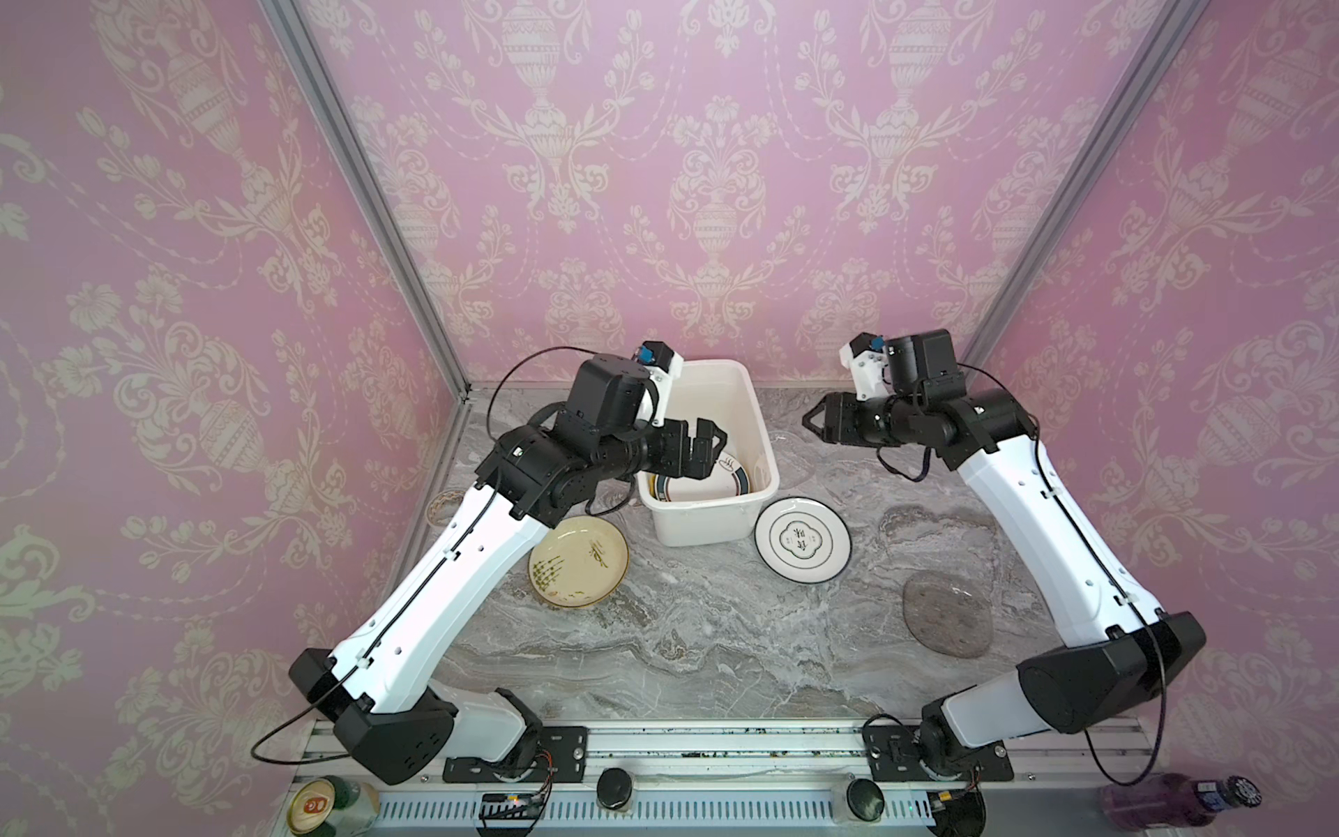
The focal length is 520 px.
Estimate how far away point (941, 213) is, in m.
0.945
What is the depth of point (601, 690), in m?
0.816
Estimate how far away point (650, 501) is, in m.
0.827
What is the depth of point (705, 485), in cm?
101.8
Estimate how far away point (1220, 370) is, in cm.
66.9
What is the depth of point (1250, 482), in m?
0.628
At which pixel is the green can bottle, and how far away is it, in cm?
(330, 805), 62.5 cm
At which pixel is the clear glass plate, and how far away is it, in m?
(948, 613), 0.890 m
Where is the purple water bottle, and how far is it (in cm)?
(1129, 803), 67.9 cm
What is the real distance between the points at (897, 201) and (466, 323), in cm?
90.5
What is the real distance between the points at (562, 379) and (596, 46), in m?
0.683
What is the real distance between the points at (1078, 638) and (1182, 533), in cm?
46.2
